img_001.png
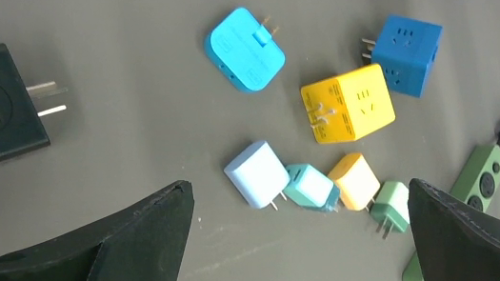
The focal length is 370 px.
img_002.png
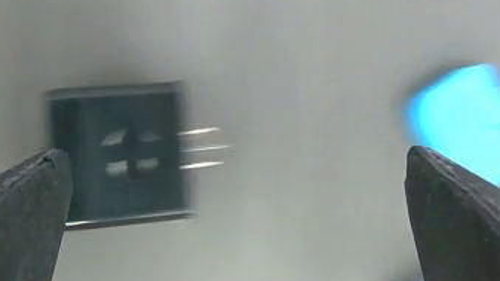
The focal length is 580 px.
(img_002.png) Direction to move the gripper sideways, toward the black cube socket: left.
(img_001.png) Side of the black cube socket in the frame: left.
